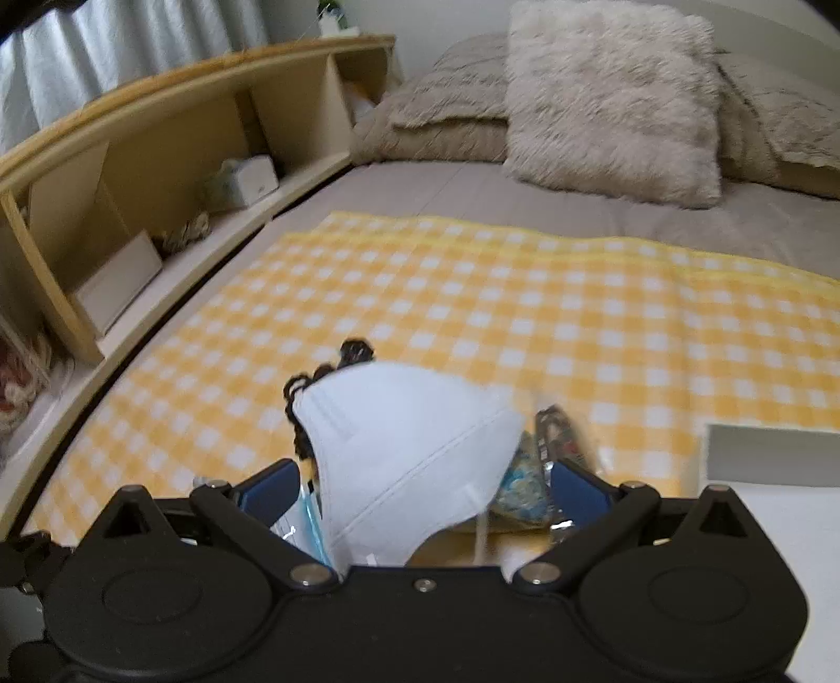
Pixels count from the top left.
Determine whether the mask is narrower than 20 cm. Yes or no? yes
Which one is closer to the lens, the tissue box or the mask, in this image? I'd say the mask.
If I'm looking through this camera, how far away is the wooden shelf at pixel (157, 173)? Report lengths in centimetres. 55.0 cm from the camera.
